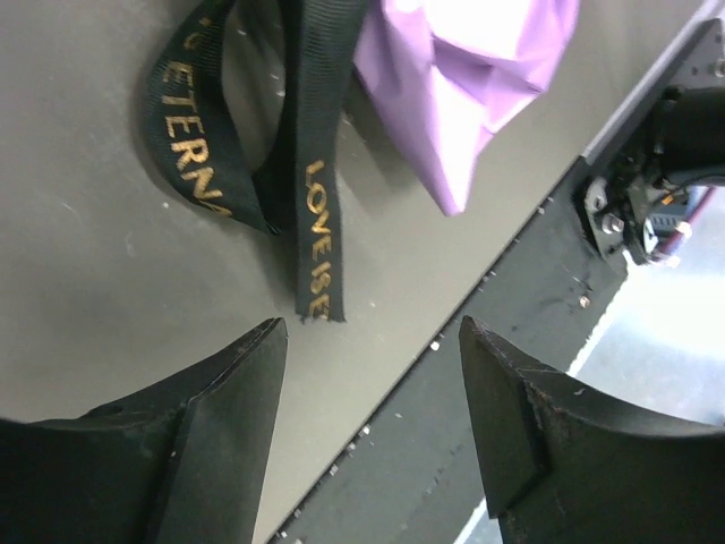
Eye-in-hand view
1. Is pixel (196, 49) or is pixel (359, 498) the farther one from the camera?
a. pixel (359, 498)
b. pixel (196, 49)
a.
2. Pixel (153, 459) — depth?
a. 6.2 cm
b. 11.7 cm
a.
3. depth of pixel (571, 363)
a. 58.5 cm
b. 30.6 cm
b.
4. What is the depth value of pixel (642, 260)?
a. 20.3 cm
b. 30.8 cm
b.
